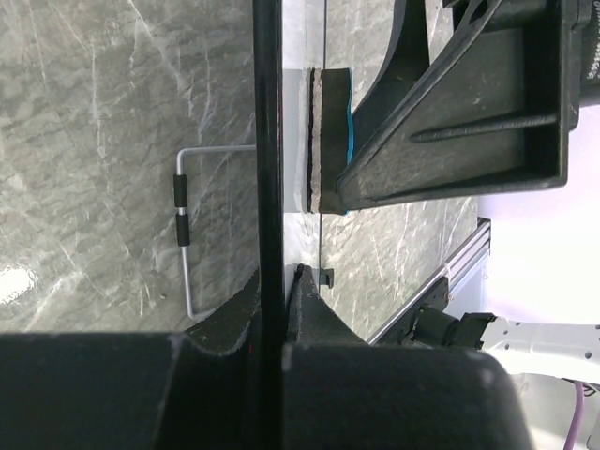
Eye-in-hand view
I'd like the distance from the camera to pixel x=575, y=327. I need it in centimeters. Roughly 41.0 cm.
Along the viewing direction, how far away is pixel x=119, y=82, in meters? Roughly 0.254 m from the viewpoint.
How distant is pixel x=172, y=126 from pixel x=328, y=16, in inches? The distance is about 7.8 in.
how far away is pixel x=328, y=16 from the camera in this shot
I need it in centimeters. About 36.2 cm from the camera.
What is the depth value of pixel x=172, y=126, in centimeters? 28.6 cm.
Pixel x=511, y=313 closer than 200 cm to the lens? yes
